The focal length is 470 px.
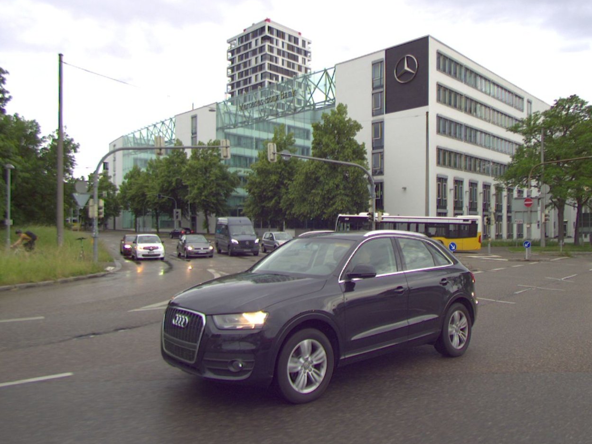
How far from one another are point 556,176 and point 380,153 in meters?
18.7

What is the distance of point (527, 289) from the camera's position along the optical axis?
521 inches

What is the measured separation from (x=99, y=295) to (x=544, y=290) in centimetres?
1199

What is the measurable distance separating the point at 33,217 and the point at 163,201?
1091 inches

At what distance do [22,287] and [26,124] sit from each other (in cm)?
3504

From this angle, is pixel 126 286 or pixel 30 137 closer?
pixel 126 286

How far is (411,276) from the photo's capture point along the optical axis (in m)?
5.49

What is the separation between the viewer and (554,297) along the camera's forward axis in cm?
1142

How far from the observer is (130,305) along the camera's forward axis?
34.4 ft

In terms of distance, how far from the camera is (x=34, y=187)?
142 feet

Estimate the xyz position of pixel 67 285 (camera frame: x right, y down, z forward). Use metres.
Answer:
(-7.89, 2.10, 16.27)

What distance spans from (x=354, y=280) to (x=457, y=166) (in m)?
56.8

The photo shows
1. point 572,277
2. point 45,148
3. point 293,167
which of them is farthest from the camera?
point 293,167

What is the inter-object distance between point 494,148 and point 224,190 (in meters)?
39.5

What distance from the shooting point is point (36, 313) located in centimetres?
928

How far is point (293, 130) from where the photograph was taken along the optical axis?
57.9 m

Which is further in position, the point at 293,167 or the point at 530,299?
the point at 293,167

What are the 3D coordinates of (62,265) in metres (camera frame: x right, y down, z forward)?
(-8.25, 1.49, 16.69)

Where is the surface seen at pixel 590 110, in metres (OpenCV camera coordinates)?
(29.01, -10.54, 46.34)

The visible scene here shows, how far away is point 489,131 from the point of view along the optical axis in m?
61.8

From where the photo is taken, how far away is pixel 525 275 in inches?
687

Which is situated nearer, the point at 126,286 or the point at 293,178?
the point at 126,286

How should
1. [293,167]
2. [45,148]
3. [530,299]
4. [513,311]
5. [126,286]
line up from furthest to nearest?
[293,167] > [45,148] > [126,286] > [530,299] > [513,311]
